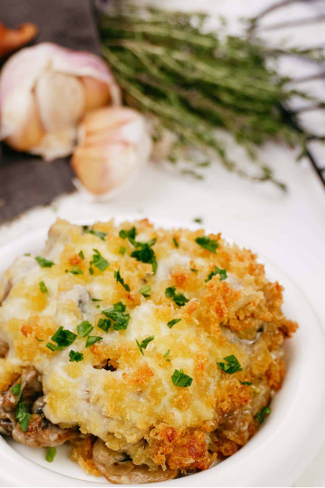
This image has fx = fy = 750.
Input: Width across the parsley flake at (23, 416), please.
Output: 0.5 centimetres.
Input: From this vantage point, how far off is the parsley flake at (23, 416)?
Output: 24.5 centimetres.
Input: Guess the length of the parsley flake at (23, 416).
Output: 1.1 centimetres.
Input: Quick one: depth of the sliced mushroom at (126, 468)?
Output: 24.2 centimetres.
